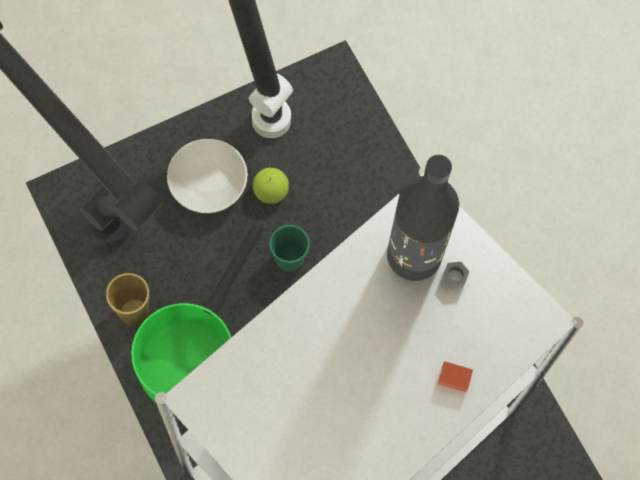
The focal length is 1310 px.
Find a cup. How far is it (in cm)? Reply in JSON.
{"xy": [129, 298], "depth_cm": 231.5}
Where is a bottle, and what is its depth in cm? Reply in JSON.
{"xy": [423, 222], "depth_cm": 159.0}
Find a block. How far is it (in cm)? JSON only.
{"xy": [455, 376], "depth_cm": 171.3}
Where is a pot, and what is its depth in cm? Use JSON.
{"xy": [185, 332], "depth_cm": 230.6}
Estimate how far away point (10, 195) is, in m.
3.198
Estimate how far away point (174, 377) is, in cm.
227.7
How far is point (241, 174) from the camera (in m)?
2.386
